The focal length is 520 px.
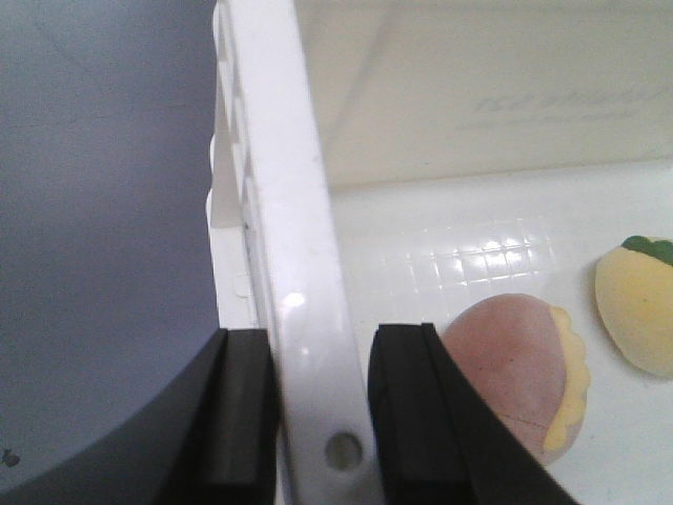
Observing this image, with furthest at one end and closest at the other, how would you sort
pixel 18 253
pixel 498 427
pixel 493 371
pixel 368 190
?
pixel 18 253 > pixel 368 190 > pixel 493 371 > pixel 498 427

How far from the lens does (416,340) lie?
0.096 m

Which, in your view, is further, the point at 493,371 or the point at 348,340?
the point at 493,371

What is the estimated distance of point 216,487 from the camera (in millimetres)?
69

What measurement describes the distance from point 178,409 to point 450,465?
0.039 meters

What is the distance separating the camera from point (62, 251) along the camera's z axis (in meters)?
1.122

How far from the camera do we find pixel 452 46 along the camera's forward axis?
0.753 feet

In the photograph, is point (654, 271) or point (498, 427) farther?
point (654, 271)

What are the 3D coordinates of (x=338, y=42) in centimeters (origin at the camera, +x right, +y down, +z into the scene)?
(0.6, -7.2, 20.2)

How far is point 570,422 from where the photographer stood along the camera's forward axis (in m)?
0.255

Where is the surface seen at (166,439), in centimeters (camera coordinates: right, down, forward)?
(-2.1, 2.8, 7.0)

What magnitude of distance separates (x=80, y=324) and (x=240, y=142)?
103.0 cm

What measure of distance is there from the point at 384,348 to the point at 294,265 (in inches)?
0.88

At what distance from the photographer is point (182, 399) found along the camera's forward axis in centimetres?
8.0

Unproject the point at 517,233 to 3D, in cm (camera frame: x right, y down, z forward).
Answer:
(13.8, 0.3, 37.1)

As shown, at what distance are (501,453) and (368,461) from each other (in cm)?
2.1

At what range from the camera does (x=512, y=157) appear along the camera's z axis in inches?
14.10

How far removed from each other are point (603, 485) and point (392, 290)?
16.9cm

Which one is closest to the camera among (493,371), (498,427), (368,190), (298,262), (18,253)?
(498,427)

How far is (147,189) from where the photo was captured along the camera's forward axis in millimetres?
1245

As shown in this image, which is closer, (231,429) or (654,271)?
(231,429)

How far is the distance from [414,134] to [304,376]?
23.1 centimetres

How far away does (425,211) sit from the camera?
0.361m
